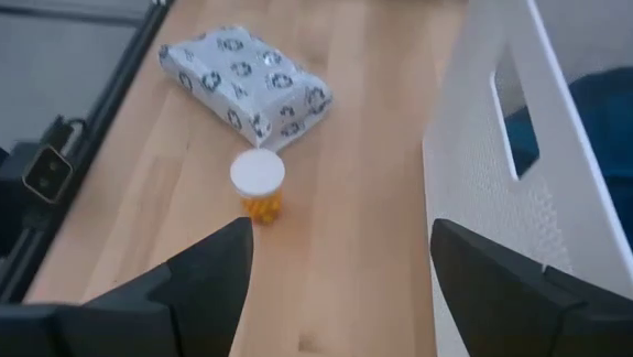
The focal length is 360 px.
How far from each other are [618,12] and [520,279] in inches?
12.70

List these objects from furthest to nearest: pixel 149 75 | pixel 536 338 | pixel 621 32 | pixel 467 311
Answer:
1. pixel 149 75
2. pixel 621 32
3. pixel 467 311
4. pixel 536 338

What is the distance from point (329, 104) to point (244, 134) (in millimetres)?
109

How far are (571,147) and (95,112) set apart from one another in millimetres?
431

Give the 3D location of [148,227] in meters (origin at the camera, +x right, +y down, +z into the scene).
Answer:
(-0.158, 0.046, 0.328)

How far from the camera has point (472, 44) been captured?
262mm

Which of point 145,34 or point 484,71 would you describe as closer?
point 484,71

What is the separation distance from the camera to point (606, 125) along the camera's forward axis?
27.8 cm

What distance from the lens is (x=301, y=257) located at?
1.057 feet

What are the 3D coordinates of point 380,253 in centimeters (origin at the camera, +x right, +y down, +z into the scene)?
(5.9, 6.9, 32.8)

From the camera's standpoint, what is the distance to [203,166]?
1.201 ft

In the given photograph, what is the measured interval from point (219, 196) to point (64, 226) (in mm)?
145

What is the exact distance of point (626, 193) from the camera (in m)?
0.243

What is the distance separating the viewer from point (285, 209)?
0.346 metres

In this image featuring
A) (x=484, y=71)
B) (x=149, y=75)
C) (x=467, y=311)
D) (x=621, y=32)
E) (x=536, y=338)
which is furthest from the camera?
(x=149, y=75)

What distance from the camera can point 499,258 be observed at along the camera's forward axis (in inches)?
3.05

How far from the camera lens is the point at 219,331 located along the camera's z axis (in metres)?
0.078

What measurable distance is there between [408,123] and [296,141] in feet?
0.433

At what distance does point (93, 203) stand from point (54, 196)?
3.2 cm

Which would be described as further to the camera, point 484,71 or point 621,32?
point 621,32

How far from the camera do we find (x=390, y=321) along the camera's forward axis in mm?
298

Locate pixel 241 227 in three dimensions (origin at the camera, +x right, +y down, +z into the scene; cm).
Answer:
(-2.0, 1.3, 9.6)

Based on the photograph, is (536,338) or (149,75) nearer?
(536,338)
